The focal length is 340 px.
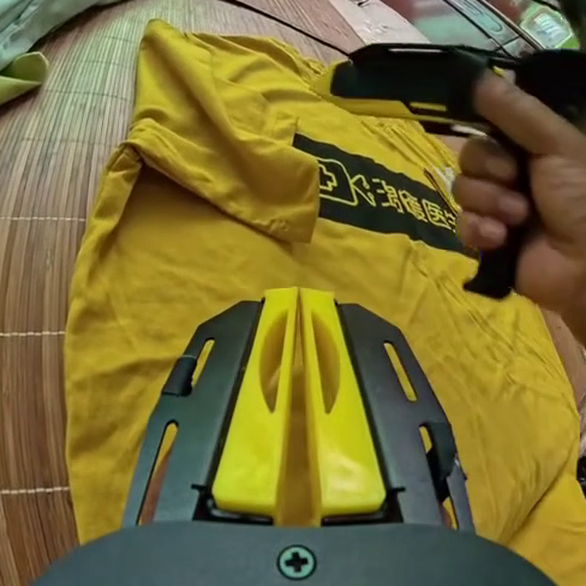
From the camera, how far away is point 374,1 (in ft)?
3.19

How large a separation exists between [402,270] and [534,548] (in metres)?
0.30

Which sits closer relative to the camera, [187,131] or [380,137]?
[187,131]

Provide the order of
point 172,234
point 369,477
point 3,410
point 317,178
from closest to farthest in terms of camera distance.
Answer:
point 369,477 < point 3,410 < point 172,234 < point 317,178

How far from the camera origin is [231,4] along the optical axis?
39.5cm

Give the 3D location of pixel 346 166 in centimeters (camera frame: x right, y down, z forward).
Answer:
(5.1, -12.1, 30.9)

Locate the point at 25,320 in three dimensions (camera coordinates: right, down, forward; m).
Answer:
(-0.118, 0.011, 0.122)

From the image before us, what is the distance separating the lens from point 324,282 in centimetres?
21.9

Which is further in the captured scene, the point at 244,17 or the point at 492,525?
the point at 244,17

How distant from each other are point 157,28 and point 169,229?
215 millimetres

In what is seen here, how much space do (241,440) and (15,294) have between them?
13.1 cm

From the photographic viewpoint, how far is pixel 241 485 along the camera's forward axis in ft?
0.20

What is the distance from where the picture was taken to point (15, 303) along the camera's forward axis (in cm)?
12.2

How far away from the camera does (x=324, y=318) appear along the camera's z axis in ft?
0.36

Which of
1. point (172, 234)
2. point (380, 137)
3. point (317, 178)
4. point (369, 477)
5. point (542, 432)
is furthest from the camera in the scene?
point (380, 137)

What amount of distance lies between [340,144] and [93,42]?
260 millimetres

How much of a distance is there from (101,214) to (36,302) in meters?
0.05

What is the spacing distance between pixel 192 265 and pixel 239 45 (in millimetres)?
309

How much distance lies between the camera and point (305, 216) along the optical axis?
0.704 ft

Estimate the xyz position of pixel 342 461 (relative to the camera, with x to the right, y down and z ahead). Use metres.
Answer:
(0.011, 0.037, 0.068)

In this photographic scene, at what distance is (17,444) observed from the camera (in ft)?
0.32

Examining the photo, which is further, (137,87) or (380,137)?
(380,137)

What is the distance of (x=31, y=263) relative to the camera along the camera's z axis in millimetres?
134
